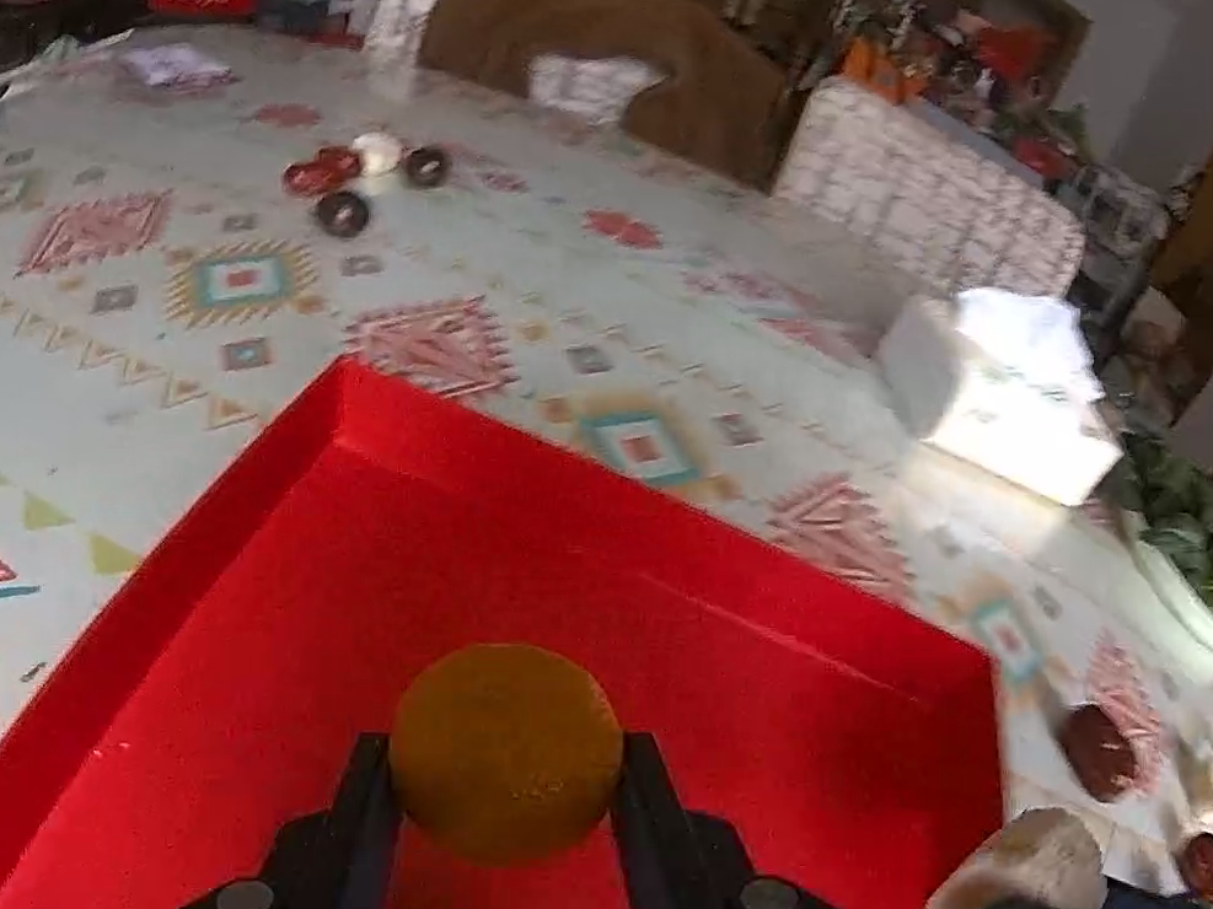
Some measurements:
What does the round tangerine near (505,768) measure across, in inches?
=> The width of the round tangerine near (505,768) is 1.4 inches.
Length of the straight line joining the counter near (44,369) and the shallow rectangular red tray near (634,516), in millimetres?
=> From the counter near (44,369) to the shallow rectangular red tray near (634,516) it is 220 millimetres.
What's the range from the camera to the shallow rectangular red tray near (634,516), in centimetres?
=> The distance from the camera to the shallow rectangular red tray near (634,516) is 22.6 centimetres.
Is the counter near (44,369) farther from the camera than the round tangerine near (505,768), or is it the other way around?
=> Seen from the camera, of the counter near (44,369) and the round tangerine near (505,768) the further one is the counter.
